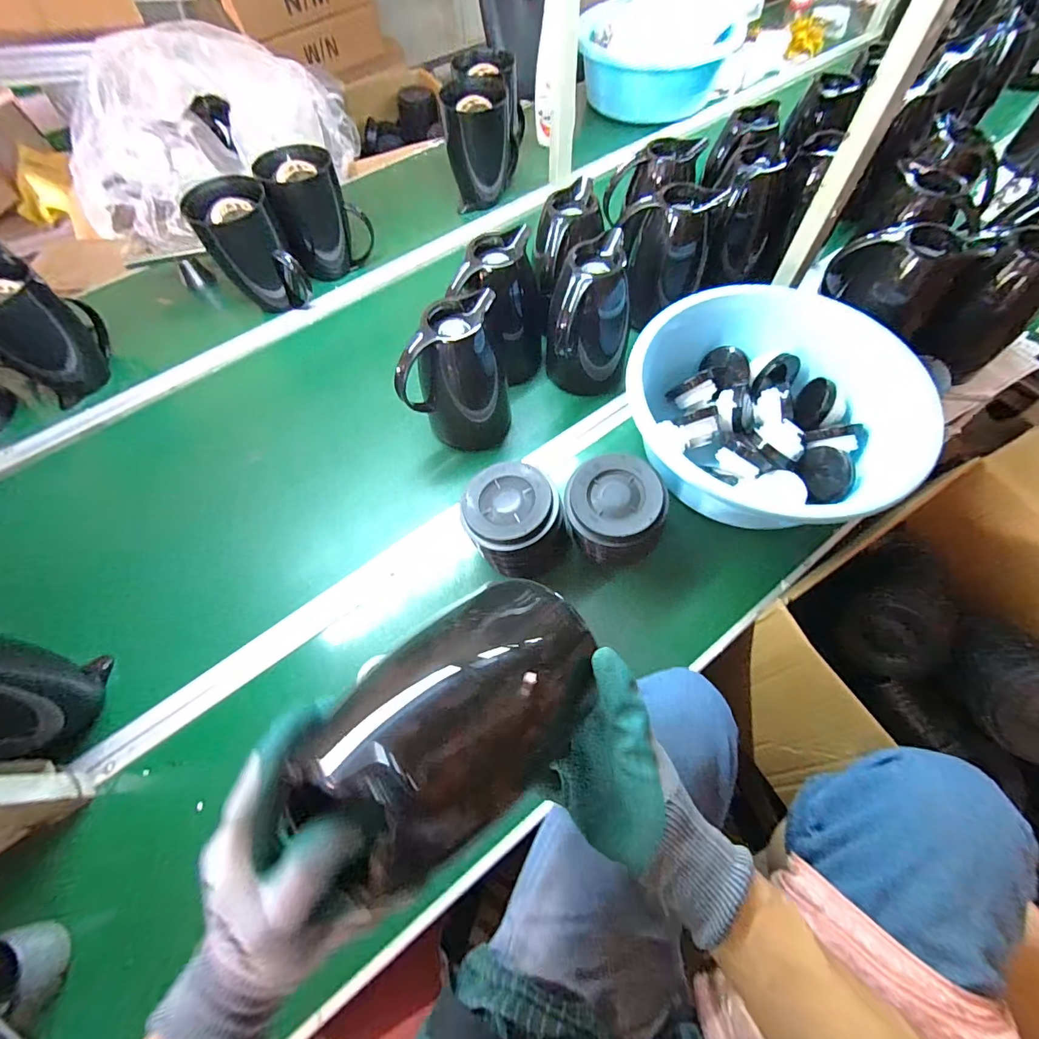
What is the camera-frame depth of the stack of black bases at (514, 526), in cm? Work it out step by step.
Opposite edges: (514, 461), (514, 578)
Actual size parallel to the image plane ≈ 15.1 cm
Size in pixels = 578 - 461 = 117 px
Focal length ≈ 460 px
Depth = focal length × actual size / size in pixels = 460 × 15.1 / 117 = 59.4 cm
